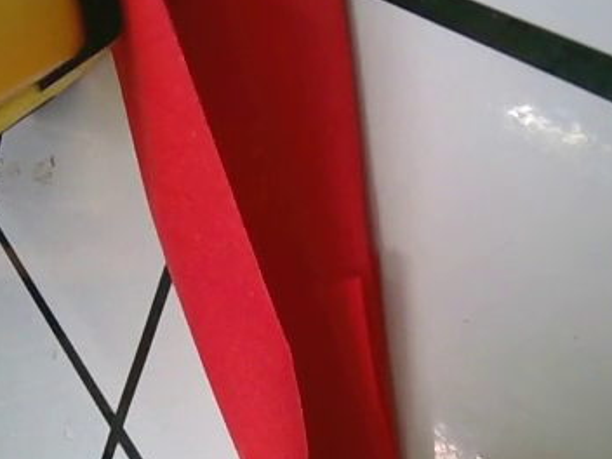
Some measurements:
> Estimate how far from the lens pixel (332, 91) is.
Somewhere near 3.8 in.
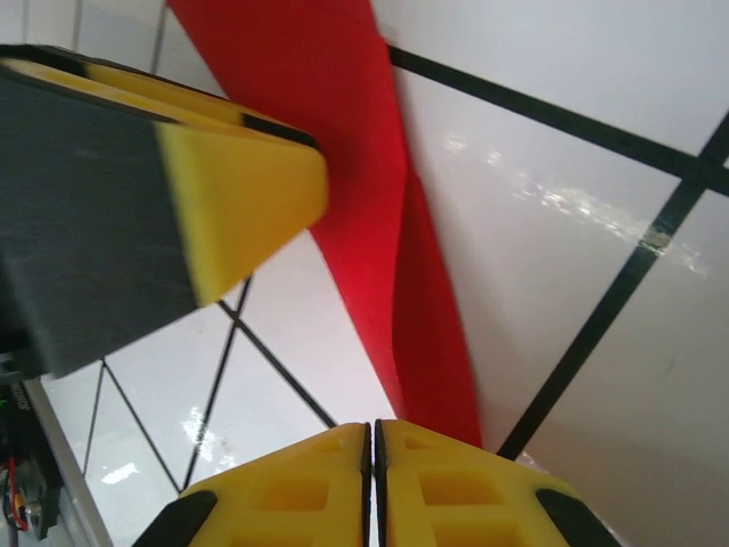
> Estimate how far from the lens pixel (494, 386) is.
Somewhere near 4.0 in.
